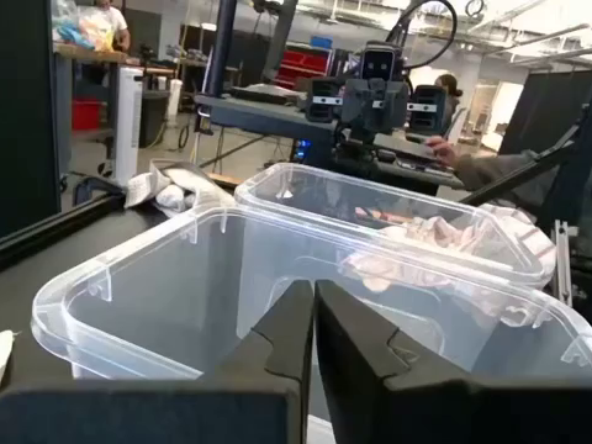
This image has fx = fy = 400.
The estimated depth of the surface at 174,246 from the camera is 24 cm.
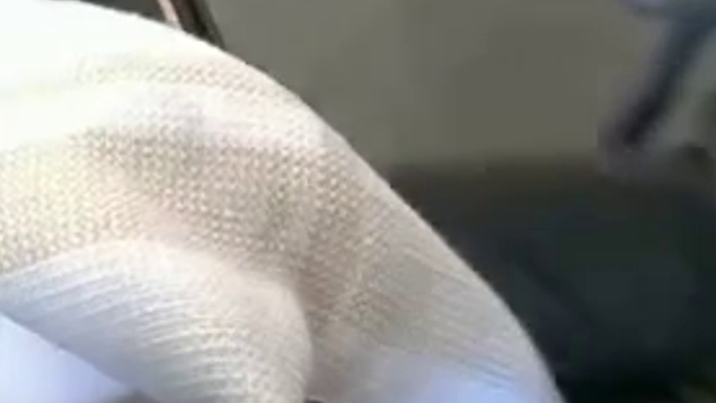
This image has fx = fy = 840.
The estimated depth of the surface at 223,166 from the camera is 11 cm.
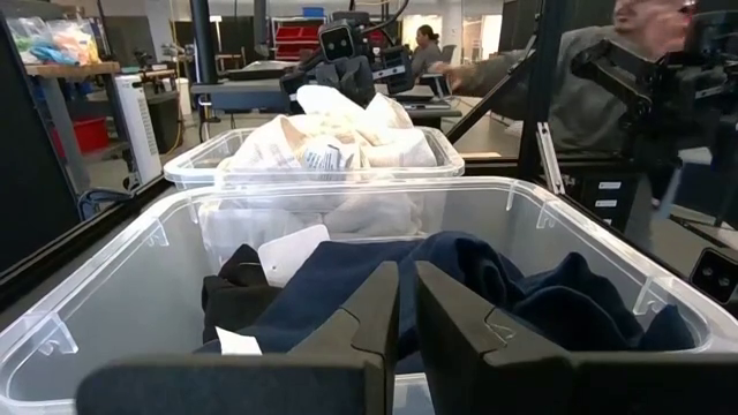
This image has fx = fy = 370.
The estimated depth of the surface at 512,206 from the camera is 27 cm.
